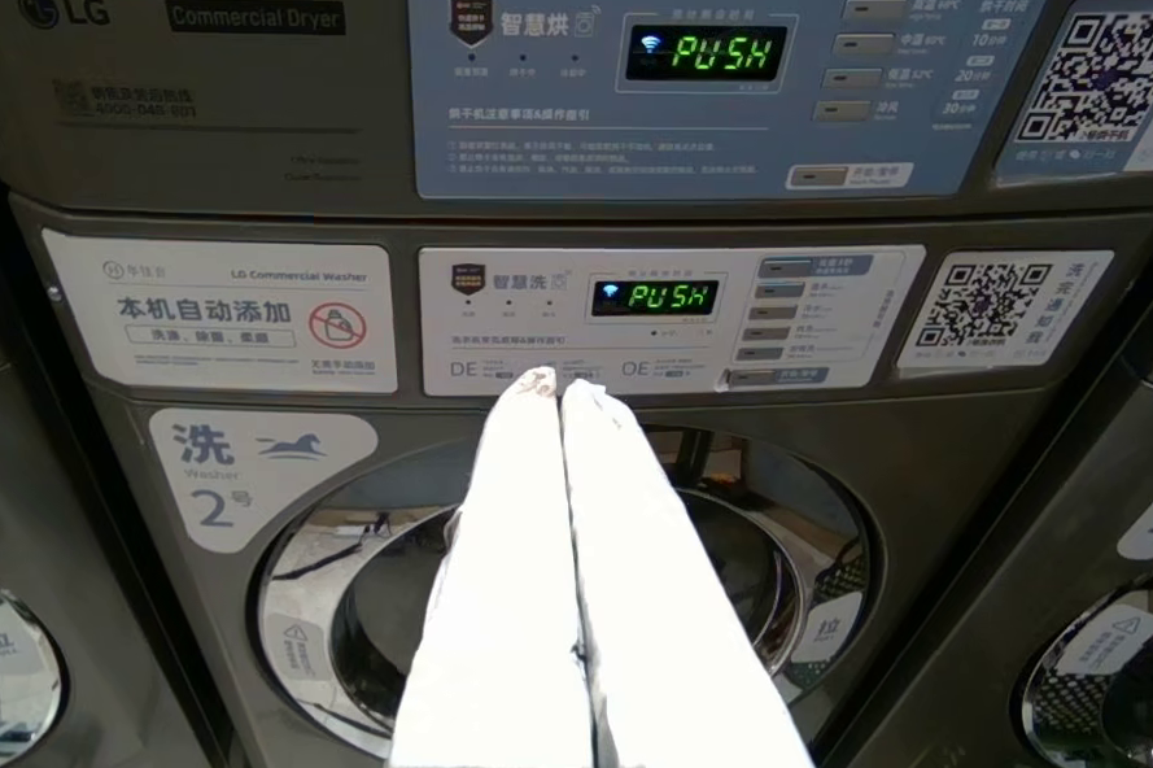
- If the display were picked up and set down at the dryer drum, which way would it have moved across the image: left or right?
= left
- The instruction label is the target. Which way does the display have to move in the image to reach it, right or left?
= left
- On the screen, which way vertically is the instruction label from the dryer drum? Up or down?
= up
- Starting from the dryer drum, which way in the image do you go to reach the display: up or down?
= up
- Judging by depth from the camera, is the dryer drum closer or farther than the display?
= farther
